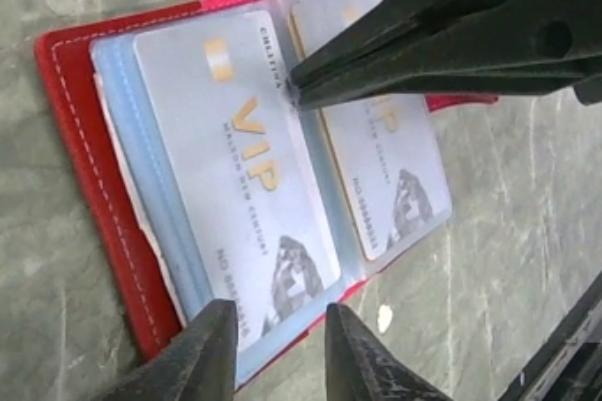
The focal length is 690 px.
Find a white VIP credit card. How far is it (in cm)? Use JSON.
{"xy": [214, 75], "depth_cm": 18.5}
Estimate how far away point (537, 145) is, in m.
0.367
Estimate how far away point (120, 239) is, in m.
0.165
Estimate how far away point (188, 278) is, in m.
0.175
